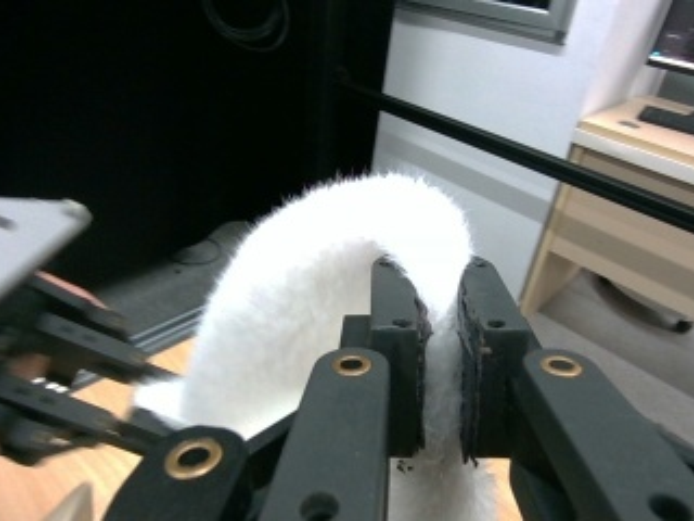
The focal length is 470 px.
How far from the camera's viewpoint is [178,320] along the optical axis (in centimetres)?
152.6

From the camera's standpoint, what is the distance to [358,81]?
4.693ft

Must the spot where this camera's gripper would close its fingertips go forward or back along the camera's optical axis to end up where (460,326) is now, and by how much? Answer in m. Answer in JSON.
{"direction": "back", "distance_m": 0.020}

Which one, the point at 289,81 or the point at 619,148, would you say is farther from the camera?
the point at 289,81

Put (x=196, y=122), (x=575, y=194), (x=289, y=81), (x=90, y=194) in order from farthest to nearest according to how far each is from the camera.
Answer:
(x=289, y=81), (x=196, y=122), (x=90, y=194), (x=575, y=194)

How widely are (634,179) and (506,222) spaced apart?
41.0 cm

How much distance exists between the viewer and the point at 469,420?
0.083 m

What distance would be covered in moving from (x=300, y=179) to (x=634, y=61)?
122.1 cm

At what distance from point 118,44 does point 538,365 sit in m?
1.445

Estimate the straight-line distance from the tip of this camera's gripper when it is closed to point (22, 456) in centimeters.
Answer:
18.5

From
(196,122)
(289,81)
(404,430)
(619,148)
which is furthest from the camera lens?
(289,81)

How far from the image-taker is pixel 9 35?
1.103 meters

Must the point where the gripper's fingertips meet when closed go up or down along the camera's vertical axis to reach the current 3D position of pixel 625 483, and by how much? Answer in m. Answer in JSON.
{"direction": "down", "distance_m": 0.016}

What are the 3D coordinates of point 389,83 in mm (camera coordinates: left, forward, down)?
(-146, 1589, -600)

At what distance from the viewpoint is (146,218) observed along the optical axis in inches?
61.54

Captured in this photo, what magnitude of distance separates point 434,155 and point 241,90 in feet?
2.182

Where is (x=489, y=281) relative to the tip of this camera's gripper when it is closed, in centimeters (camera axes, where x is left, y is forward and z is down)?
(-1.0, -1.6, -0.2)

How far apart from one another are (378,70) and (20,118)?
35.97 inches

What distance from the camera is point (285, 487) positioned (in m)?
0.049

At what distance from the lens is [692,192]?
105.2 cm

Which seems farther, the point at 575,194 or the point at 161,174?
the point at 161,174

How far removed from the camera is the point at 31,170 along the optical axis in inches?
49.75

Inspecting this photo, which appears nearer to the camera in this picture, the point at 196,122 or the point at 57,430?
the point at 57,430

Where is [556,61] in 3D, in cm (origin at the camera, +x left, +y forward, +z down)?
(-54.4, 117.5, -51.6)

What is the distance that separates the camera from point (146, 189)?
4.964ft

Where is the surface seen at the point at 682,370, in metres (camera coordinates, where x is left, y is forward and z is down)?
(-1.096, 1.440, 0.359)

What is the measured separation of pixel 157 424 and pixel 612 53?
1.352 m
